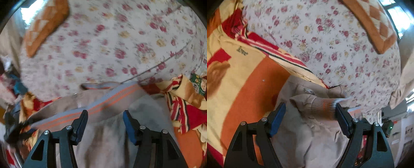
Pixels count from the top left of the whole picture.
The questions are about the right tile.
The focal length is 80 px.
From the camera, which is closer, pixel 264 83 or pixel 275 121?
pixel 275 121

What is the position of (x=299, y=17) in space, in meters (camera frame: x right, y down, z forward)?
(-0.035, -0.227, 0.196)

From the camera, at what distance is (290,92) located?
0.193 meters

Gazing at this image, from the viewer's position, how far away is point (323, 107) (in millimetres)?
124

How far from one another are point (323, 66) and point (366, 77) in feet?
0.849

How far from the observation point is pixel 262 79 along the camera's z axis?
0.588 feet

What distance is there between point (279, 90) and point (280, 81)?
0.027 metres

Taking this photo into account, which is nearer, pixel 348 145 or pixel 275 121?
pixel 348 145

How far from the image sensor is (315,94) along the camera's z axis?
0.821ft

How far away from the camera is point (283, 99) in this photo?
6.87 inches

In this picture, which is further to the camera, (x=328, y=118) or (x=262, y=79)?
(x=262, y=79)

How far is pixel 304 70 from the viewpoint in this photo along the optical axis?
279 millimetres

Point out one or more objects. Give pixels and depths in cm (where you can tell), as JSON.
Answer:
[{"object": "beige jacket", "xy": [310, 135]}, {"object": "floral sheet", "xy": [336, 45], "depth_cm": 25.6}, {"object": "orange patterned pillow", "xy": [372, 23]}]

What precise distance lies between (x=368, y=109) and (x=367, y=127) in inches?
23.68

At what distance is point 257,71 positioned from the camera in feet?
0.581

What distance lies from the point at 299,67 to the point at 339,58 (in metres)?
0.153

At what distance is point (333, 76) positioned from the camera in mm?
315

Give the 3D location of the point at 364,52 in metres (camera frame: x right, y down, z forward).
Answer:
(0.246, -0.146, 0.276)
